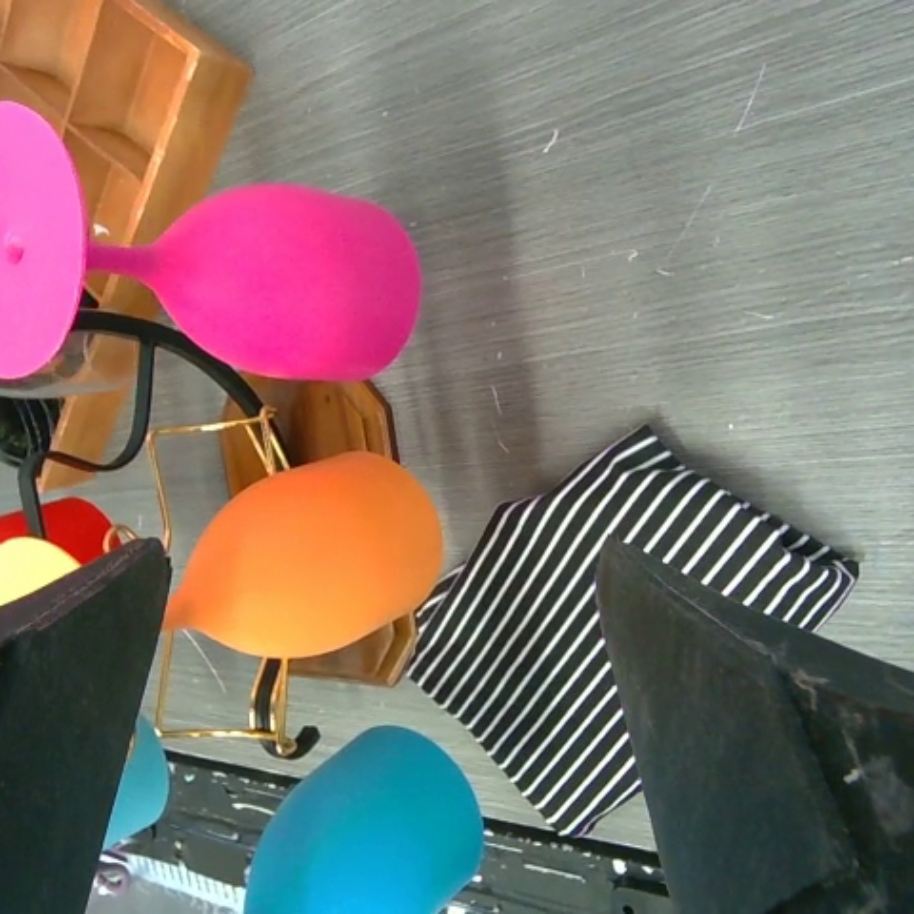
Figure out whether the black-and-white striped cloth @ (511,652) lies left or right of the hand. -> right
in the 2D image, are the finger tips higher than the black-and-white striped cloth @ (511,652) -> yes
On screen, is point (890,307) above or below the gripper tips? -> above
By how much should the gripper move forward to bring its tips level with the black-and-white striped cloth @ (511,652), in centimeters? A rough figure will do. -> 10 cm
